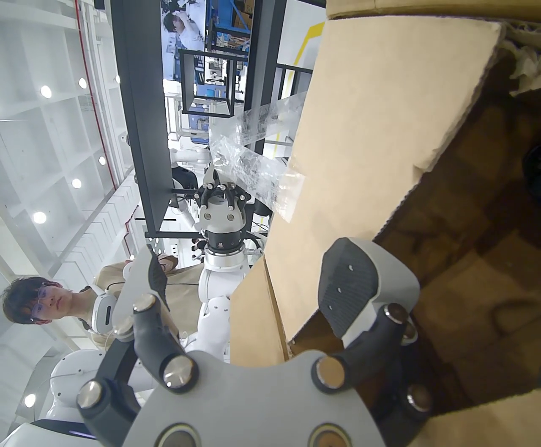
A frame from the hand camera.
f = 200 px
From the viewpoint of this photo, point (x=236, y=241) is thirty-five centimetres away.
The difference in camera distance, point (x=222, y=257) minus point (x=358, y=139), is twenty-three centimetres.
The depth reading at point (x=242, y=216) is thirty-three centimetres.
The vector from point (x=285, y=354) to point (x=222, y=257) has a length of nineteen centimetres.
